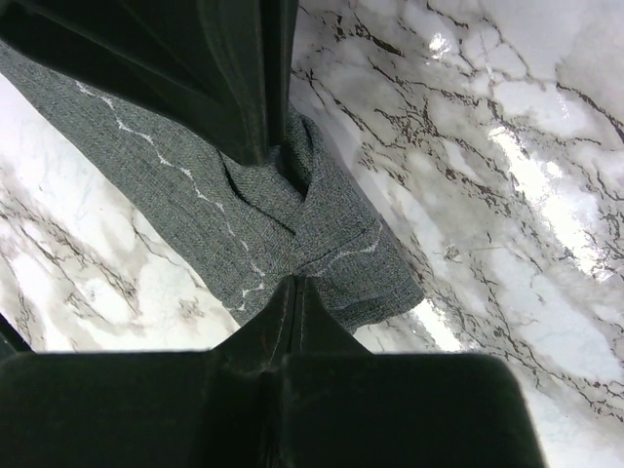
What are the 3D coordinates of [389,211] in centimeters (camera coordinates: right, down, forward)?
(3.2, -1.1, 16.2)

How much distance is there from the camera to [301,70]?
0.155 metres

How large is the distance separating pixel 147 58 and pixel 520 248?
14.4 centimetres

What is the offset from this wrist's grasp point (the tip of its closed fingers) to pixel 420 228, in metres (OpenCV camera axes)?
(0.051, -0.023, 0.012)

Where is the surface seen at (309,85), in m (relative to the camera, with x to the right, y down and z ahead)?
(-0.002, -0.061, 0.156)

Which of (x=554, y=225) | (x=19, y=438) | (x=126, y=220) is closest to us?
(x=19, y=438)

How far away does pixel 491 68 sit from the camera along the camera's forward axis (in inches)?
5.32

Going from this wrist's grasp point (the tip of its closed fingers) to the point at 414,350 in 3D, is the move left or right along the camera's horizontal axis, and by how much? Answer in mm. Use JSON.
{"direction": "right", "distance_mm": 53}

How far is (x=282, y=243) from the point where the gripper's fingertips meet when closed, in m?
0.018

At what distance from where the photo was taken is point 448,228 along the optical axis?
0.158 meters

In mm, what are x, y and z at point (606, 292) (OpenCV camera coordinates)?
(114, 22, 147)

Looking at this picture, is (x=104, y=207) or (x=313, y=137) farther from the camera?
(x=104, y=207)

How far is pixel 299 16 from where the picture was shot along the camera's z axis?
14.8cm

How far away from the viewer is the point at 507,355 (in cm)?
16.7

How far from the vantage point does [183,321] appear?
0.217 m

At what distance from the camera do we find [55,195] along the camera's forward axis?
215 mm

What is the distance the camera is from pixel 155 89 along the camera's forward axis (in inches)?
4.29

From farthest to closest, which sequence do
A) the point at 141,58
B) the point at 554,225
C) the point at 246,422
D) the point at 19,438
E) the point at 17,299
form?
the point at 17,299
the point at 554,225
the point at 141,58
the point at 246,422
the point at 19,438

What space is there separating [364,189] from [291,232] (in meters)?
0.037

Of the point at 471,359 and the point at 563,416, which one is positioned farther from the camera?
the point at 563,416

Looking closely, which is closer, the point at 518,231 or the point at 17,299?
the point at 518,231

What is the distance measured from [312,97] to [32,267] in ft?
0.697

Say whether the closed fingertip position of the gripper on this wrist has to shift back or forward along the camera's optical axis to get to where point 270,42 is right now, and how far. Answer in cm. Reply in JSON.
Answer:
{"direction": "back", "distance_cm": 4.6}

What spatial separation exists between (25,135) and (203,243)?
131 mm

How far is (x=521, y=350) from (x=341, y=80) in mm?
137

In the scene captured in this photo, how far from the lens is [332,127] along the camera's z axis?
15.8 cm
